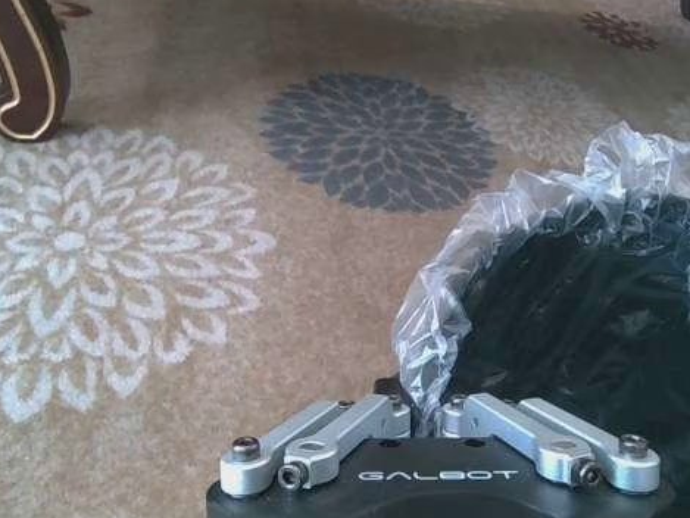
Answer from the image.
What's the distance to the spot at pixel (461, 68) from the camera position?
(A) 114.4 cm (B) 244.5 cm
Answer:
(A)
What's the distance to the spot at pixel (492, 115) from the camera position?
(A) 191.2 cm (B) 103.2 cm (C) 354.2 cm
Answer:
(B)
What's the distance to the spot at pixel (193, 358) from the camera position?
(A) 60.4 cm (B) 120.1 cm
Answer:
(A)
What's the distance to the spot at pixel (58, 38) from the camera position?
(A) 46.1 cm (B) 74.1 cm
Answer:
(B)
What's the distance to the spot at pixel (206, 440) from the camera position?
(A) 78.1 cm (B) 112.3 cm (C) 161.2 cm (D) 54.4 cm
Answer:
(D)
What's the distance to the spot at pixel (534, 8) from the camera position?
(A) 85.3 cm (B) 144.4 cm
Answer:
(B)
